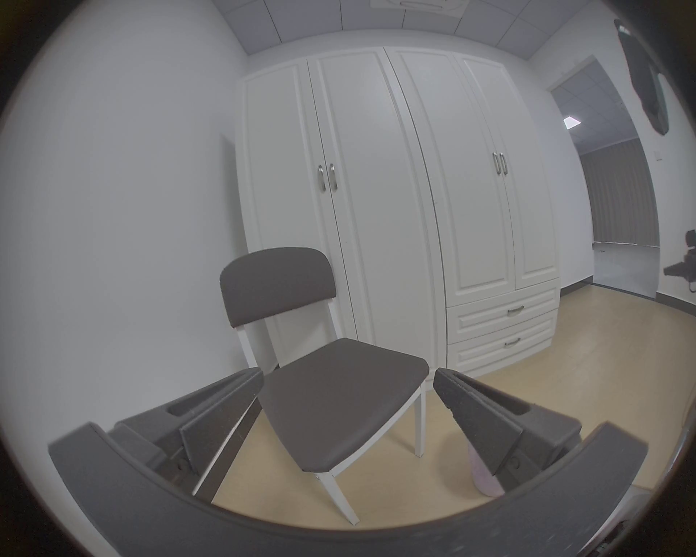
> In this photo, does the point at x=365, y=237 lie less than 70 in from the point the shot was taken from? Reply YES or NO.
YES.
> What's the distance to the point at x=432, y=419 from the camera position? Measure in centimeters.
65.5 cm.
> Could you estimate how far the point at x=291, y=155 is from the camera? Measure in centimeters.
67.8 cm.
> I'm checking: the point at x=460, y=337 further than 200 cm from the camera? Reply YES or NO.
NO.
